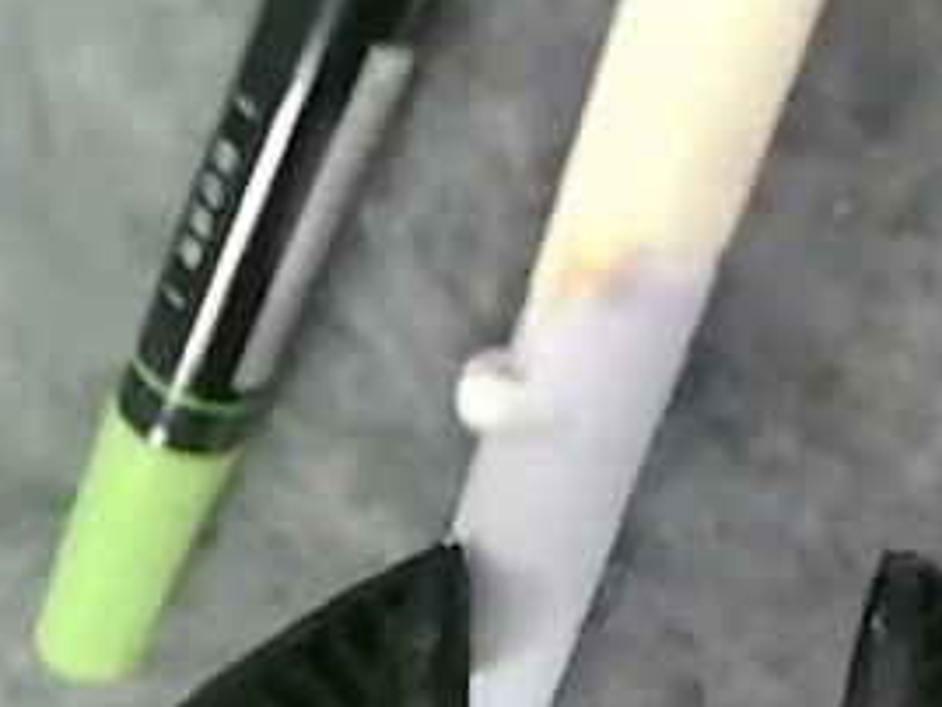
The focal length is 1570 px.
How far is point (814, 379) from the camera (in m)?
0.12
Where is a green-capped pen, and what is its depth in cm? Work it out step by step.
Pixel: (337, 75)
Edges: (247, 47), (395, 111)
Size in pixels = √((395 - 247)² + (111 - 47)²) = 161 px
Physical size ≈ 1.0 cm
Distance from the camera = focal length × physical size / size in pixels = 1570 × 1.0 / 161 = 9.8 cm
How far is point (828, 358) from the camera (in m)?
0.12
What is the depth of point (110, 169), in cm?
11.8
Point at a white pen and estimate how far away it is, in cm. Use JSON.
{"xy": [730, 1], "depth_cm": 9.8}
